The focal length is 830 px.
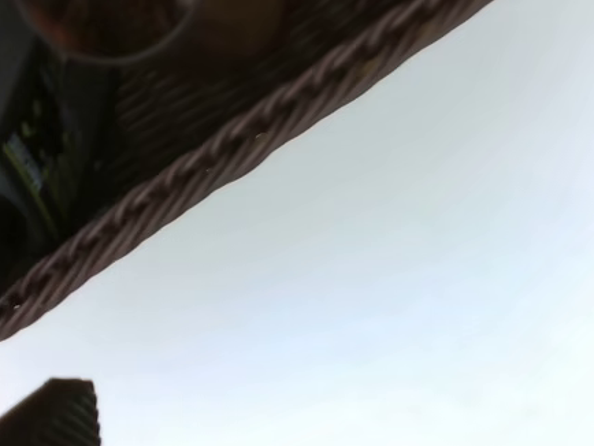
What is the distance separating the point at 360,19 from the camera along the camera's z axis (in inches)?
13.62

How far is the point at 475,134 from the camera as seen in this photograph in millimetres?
348

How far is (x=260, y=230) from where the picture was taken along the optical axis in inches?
14.67

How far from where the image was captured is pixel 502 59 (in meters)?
0.341

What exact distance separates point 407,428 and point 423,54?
16.4cm

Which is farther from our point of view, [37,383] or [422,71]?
[37,383]

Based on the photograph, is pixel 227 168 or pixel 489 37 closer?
pixel 227 168

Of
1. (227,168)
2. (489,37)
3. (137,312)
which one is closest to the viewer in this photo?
(227,168)

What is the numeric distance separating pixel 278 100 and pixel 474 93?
11.3 cm

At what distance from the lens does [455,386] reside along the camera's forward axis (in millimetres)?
364

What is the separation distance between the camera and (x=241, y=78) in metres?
0.361

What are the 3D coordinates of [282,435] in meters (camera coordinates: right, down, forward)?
(-0.006, 0.096, 0.382)

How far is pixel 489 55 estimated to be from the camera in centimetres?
34.2

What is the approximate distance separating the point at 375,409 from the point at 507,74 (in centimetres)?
15.7

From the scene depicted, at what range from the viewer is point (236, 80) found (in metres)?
0.362

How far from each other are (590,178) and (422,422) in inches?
5.04

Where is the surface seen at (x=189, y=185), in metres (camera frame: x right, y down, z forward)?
(-0.036, -0.013, 0.280)

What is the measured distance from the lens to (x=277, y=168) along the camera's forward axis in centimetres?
36.7

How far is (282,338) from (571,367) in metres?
0.125

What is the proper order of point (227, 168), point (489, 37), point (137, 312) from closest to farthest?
1. point (227, 168)
2. point (489, 37)
3. point (137, 312)

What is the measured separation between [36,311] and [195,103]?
12.0cm

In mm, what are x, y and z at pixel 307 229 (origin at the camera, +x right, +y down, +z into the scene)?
(5, 3, 368)

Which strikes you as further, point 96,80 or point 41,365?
point 41,365
